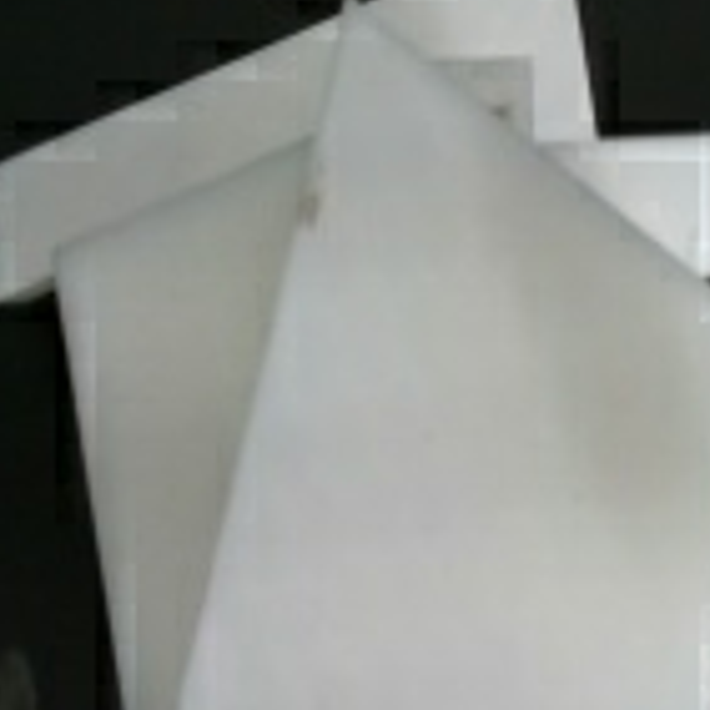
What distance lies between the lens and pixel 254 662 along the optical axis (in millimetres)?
90

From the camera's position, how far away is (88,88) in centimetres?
24.6

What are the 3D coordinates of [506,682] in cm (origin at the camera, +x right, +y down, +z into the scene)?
(1.7, 2.1, 9.2)

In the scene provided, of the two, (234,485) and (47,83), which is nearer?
(234,485)

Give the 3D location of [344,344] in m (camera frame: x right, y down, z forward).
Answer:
(-0.001, -0.001, 0.090)

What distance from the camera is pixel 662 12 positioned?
0.256 m

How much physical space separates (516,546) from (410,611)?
1.3 centimetres

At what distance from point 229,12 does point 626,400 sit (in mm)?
182

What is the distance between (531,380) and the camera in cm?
9.1

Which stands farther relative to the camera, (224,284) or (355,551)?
(224,284)

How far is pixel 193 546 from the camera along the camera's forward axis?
0.391 feet

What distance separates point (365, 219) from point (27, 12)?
19.0 cm

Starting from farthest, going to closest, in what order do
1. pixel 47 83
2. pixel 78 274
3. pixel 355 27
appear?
1. pixel 47 83
2. pixel 78 274
3. pixel 355 27

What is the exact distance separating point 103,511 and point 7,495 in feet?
0.481

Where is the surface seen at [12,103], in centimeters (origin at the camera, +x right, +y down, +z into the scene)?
(-10.3, -4.3, 24.4)

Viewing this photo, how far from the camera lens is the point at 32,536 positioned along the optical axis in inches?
9.82

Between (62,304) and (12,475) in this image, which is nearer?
(62,304)

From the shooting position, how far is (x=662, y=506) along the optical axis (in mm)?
92

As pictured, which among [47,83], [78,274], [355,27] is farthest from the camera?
[47,83]

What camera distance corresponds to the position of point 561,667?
9.2 centimetres

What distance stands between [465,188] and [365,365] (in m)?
0.016

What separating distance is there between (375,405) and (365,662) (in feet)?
0.054

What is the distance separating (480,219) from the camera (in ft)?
0.298
